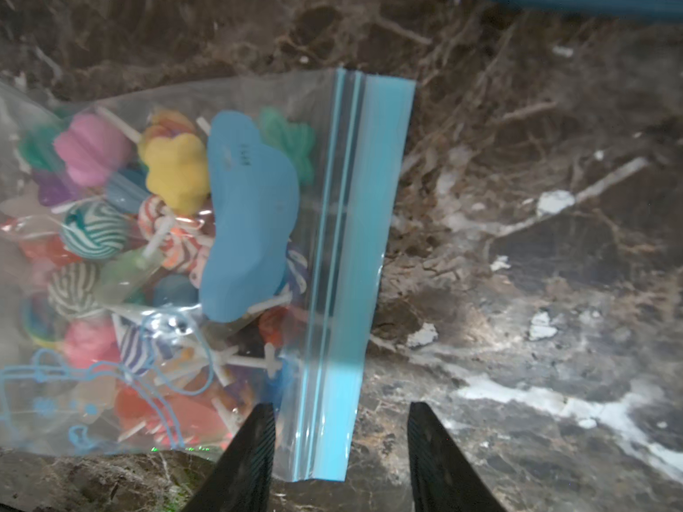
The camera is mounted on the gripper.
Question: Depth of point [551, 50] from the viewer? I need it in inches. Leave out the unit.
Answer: 3.2

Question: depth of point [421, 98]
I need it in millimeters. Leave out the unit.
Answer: 90

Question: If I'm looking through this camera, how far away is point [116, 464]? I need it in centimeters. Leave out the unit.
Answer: 17.0

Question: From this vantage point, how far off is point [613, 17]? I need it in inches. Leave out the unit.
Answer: 3.0

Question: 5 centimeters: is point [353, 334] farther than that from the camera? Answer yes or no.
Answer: Yes.

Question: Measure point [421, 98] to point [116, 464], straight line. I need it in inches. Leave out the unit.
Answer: 9.2

